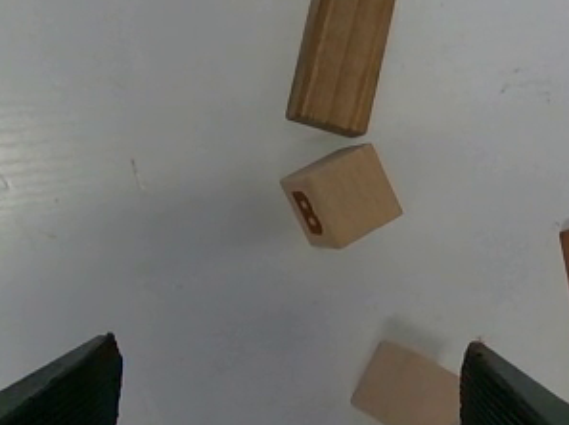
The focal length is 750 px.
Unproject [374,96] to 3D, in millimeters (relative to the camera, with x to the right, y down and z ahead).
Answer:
(35, -45, 293)

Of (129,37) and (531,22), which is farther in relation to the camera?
(531,22)

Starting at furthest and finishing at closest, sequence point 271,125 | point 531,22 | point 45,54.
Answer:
point 531,22 > point 271,125 > point 45,54

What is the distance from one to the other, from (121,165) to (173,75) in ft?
0.126

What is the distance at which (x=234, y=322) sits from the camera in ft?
0.949

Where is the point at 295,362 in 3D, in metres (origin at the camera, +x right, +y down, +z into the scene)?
(0.005, 0.060, 0.297)

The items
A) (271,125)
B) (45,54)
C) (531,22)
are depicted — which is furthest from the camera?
(531,22)

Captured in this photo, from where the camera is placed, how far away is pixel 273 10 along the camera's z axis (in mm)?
294

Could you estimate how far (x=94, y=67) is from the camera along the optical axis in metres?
0.274

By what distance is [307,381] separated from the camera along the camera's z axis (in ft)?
0.979

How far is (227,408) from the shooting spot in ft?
0.946

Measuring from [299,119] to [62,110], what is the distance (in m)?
0.087

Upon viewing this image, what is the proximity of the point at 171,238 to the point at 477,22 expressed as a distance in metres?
0.159

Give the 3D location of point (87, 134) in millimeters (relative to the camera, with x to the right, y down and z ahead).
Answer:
(-70, -27, 273)

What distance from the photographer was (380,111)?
308 mm

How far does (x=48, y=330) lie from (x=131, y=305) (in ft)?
0.099

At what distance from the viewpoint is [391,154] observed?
31.0 cm

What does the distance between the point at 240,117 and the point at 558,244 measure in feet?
0.511

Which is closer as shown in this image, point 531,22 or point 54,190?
point 54,190

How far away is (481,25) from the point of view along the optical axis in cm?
32.2

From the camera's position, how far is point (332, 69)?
28.7 centimetres

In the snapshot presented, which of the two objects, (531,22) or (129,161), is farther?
(531,22)
